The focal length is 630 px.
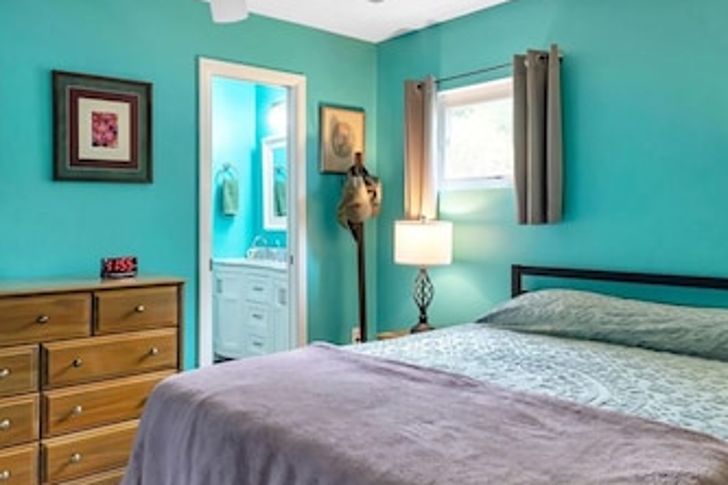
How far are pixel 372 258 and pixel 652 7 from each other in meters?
2.51

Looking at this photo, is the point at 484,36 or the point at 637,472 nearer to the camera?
the point at 637,472

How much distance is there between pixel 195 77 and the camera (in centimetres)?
376

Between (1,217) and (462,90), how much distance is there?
2820 millimetres

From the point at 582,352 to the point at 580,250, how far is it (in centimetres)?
100

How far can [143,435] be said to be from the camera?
2.12 meters

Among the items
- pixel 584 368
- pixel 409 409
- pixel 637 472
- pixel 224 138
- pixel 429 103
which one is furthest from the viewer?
pixel 224 138

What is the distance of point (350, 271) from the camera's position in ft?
15.3

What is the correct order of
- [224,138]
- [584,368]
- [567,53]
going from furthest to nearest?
[224,138] > [567,53] > [584,368]

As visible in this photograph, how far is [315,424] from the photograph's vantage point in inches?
65.6

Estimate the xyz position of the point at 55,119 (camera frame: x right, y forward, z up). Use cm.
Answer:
(-160, 325, 65)

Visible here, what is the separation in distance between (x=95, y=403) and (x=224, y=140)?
314 centimetres

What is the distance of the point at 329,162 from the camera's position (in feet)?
14.6

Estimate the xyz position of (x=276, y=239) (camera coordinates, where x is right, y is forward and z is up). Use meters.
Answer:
(-0.80, 5.78, 0.04)

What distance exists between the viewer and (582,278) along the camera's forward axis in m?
3.46

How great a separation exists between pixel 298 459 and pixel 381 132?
11.4 ft

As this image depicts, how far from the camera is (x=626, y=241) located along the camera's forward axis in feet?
10.8

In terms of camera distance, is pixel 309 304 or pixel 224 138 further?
pixel 224 138

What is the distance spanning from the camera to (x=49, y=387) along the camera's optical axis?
281 cm

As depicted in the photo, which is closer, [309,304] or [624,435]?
[624,435]

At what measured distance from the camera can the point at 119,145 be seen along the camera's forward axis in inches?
137

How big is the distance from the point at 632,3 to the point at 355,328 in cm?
278

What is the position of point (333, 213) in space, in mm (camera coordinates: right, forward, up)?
(-221, 4562, 220)
